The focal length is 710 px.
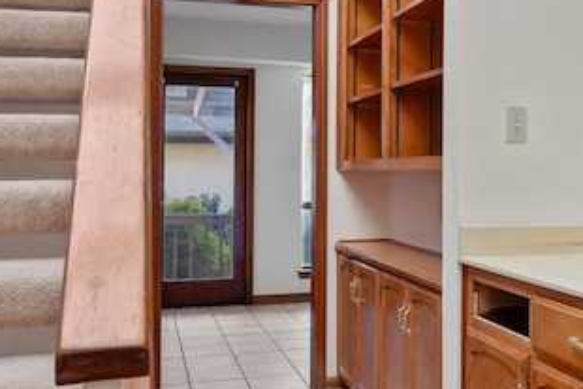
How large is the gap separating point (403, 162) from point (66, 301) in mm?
2327

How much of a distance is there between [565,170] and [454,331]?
671 mm

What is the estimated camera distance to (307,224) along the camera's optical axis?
6.97m

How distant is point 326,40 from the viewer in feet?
13.3

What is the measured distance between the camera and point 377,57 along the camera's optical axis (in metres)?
3.90

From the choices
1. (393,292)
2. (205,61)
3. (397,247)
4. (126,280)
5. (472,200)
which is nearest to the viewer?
(126,280)

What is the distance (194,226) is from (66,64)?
4.54m

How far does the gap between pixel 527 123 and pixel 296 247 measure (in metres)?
4.65

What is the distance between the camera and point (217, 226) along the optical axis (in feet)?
22.6

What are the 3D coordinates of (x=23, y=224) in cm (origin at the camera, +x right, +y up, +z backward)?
(-67, -8, -196)

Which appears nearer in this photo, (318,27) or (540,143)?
(540,143)

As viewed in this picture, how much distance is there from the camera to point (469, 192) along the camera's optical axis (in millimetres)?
2279

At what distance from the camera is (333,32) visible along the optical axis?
13.3ft

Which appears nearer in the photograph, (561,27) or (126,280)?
(126,280)

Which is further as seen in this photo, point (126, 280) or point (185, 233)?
point (185, 233)

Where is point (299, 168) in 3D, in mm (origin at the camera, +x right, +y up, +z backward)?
(96, 250, -6850)

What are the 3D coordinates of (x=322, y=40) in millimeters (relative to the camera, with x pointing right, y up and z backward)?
(183, 870, -4048)

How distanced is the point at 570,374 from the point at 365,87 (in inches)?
96.7

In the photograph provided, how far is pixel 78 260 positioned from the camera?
3.15 feet

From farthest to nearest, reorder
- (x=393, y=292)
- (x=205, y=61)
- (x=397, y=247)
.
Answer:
(x=205, y=61) > (x=397, y=247) > (x=393, y=292)

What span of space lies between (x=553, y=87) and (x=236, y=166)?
474 centimetres

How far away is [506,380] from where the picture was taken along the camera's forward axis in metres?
2.01

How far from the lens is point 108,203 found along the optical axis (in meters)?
1.05
